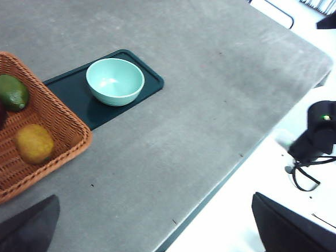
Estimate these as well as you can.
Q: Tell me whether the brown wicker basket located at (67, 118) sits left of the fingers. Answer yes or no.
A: Yes
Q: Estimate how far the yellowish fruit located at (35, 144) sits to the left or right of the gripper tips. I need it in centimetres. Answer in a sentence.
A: Measured sideways from the fingers, the position of the yellowish fruit located at (35, 144) is 19.9 centimetres to the left.
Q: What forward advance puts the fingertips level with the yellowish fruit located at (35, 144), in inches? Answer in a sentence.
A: The gripper's remaining advance to be level with the yellowish fruit located at (35, 144) is 11.4 inches.
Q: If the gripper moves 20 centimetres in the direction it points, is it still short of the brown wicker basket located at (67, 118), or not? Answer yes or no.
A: Yes
